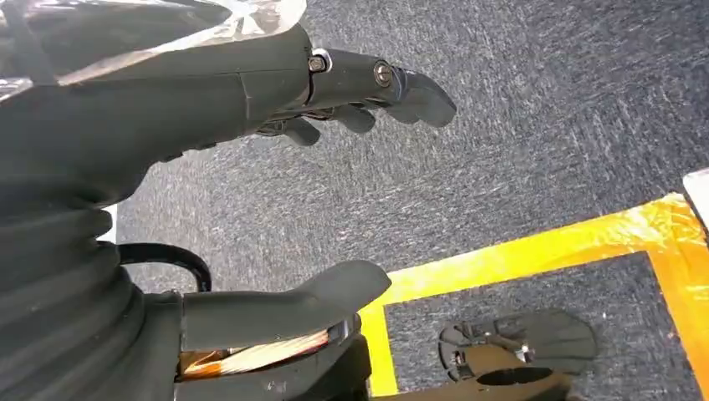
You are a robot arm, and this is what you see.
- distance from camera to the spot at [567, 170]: 543 millimeters
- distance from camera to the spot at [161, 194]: 1223 millimeters
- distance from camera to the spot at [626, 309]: 481 millimeters
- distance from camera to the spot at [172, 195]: 1180 millimeters
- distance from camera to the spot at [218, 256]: 1000 millimeters
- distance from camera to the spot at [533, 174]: 568 millimeters
